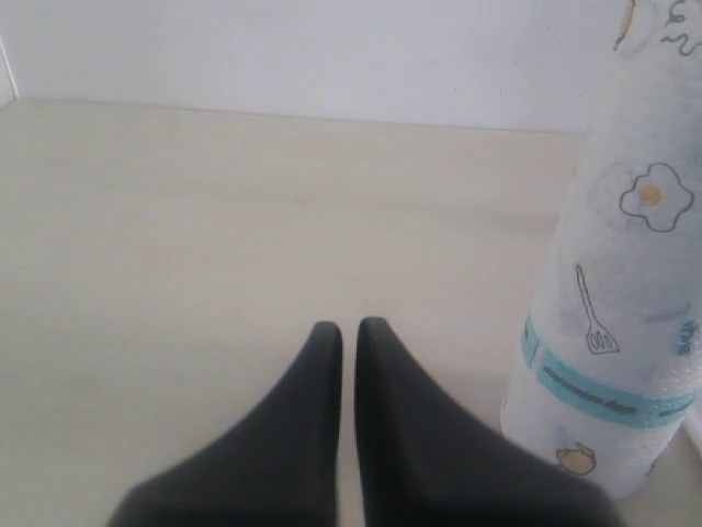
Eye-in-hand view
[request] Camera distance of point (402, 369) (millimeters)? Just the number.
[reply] 92
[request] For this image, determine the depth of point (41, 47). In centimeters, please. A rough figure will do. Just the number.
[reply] 65
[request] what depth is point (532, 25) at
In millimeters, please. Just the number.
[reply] 596
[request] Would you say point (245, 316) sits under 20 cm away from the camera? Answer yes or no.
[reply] No.
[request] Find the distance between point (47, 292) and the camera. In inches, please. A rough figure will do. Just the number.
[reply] 16
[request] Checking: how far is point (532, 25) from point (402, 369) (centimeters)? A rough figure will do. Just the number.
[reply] 60
